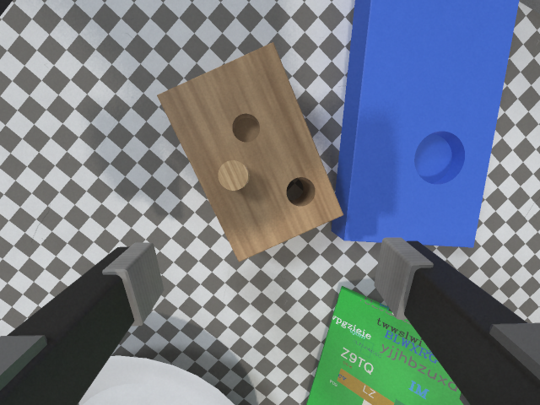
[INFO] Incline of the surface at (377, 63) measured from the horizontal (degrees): 0
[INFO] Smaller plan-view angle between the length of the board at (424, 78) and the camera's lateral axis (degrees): 86
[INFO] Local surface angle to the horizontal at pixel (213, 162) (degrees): 0
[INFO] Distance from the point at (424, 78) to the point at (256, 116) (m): 0.08
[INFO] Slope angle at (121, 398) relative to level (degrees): 0
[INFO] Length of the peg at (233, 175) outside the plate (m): 0.01
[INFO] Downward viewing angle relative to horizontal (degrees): 83
